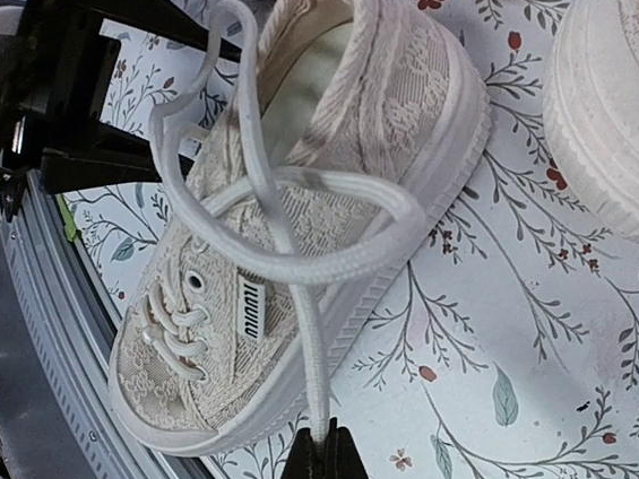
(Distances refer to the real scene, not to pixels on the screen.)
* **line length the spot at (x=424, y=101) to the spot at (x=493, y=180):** 57 millimeters.
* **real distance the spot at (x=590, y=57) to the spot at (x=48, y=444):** 561 millimeters.
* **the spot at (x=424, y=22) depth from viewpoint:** 103 millimeters.
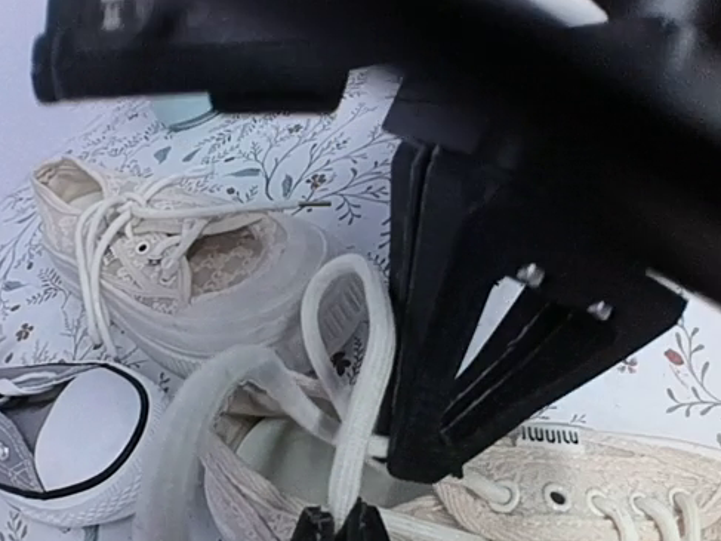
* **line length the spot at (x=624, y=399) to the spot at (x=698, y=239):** 154 millimeters.
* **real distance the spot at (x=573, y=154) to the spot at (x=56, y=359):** 318 millimeters.
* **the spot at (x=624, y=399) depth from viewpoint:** 202 millimeters.
